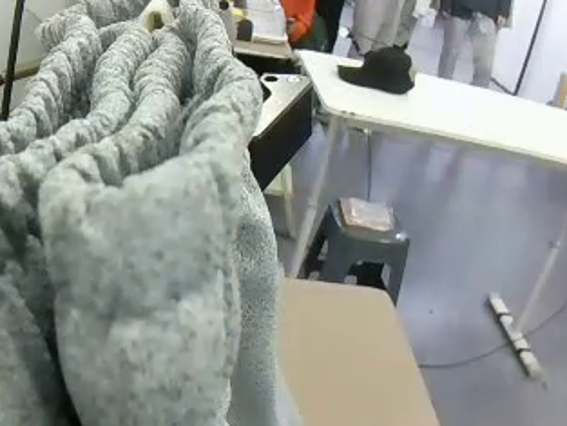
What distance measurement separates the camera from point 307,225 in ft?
7.083

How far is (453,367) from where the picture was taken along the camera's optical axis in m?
2.255

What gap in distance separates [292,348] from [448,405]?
56.77 inches

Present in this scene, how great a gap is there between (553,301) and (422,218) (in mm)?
795

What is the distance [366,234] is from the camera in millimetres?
2108

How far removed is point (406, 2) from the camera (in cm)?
394.9

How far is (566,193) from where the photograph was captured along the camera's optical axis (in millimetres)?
4071

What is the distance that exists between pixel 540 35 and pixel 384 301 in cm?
541.5

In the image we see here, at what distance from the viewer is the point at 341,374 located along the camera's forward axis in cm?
78.6

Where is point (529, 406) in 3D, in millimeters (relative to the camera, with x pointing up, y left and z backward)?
(-658, -885, -2139)

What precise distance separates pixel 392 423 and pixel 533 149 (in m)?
1.345

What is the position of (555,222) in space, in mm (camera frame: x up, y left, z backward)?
(-32, -1599, -3634)

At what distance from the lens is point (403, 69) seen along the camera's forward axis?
1.968 meters

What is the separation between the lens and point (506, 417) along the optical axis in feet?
6.771

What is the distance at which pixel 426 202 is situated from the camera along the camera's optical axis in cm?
345.6

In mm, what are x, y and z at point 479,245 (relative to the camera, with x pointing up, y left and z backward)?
(-149, -969, -3146)
